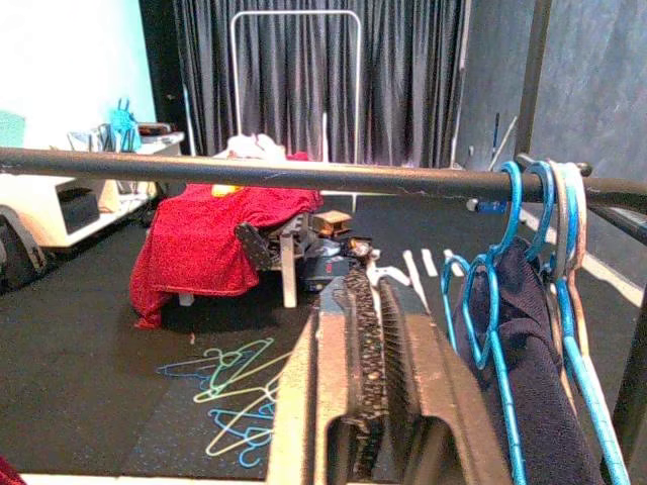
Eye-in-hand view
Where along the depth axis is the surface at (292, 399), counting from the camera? 69 millimeters.
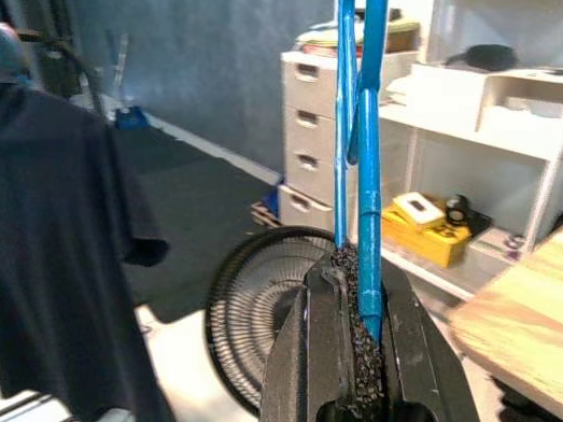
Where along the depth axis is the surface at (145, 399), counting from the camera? 823 millimeters.
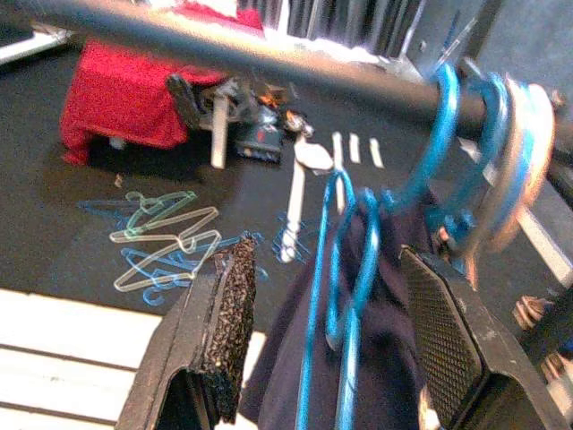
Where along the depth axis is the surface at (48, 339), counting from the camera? 896 millimeters.
